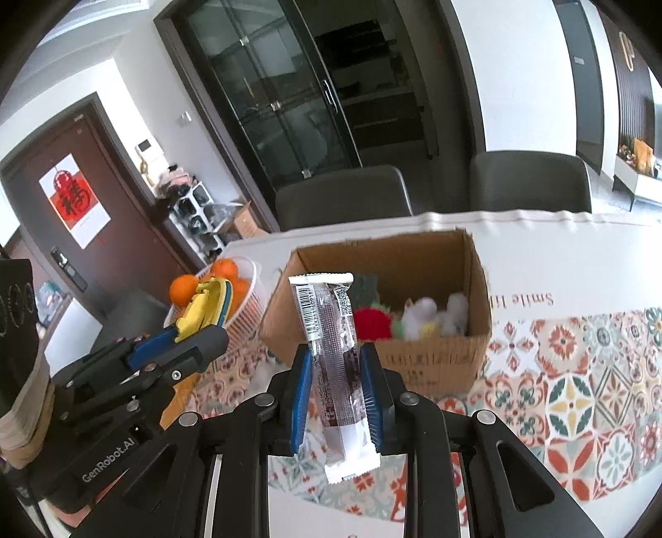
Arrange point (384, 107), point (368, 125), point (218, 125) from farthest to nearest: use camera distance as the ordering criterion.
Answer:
1. point (368, 125)
2. point (384, 107)
3. point (218, 125)

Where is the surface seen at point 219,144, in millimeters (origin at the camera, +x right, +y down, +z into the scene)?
(-750, -914, 1357)

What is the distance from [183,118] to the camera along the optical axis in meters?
1.232

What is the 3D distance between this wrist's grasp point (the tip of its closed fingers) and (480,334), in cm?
17.0

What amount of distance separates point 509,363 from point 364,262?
0.250 m

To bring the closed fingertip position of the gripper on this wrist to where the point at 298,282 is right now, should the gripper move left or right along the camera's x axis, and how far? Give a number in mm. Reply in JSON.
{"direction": "left", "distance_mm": 18}

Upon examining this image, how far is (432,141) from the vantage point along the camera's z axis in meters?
1.285

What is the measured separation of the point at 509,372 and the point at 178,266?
89.16 inches

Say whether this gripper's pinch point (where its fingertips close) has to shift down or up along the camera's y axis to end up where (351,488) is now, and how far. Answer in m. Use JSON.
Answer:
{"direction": "down", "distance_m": 0.216}

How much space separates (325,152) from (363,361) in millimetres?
1547

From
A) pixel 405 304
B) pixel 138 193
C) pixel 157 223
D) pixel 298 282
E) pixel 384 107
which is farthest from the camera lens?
pixel 384 107

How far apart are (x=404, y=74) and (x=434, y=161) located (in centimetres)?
203.4

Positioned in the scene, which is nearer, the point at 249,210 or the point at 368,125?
the point at 249,210

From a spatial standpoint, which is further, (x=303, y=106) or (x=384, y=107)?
(x=384, y=107)

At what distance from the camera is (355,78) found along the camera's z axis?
8.113 feet

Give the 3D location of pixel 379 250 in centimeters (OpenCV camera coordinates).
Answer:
(5.6, -4.4, 31.8)

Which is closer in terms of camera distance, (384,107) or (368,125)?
(384,107)

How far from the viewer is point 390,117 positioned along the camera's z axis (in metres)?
2.543

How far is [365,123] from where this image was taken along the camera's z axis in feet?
8.811

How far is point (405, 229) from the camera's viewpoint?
0.545 meters

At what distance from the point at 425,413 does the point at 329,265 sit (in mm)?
299

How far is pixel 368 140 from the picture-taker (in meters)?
2.847

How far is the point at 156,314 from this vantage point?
748 mm

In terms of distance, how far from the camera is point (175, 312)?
52.4 centimetres

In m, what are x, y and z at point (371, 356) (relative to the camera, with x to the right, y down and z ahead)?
(0.015, 0.030, 0.103)

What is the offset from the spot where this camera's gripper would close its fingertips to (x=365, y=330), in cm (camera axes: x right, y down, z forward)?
(3.3, 1.3, 14.6)

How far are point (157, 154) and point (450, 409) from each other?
2.236m
